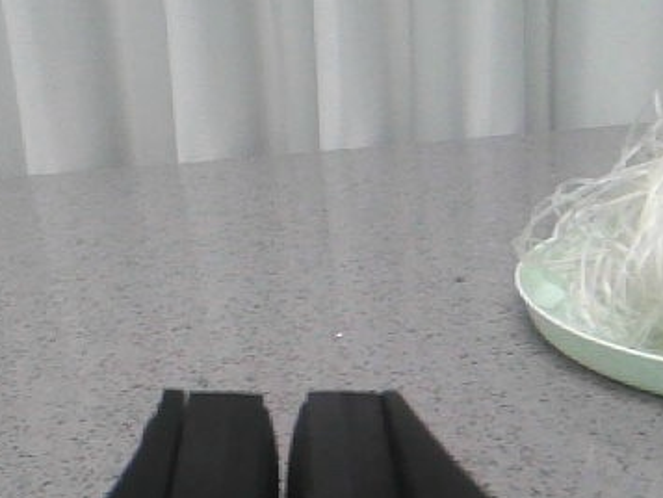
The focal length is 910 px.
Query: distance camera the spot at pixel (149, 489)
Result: Around 91 mm
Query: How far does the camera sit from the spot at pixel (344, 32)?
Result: Around 767 mm
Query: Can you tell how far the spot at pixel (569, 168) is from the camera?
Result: Around 677 mm
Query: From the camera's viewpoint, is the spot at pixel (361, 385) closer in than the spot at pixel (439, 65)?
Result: Yes
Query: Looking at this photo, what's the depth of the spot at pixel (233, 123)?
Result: Around 802 mm
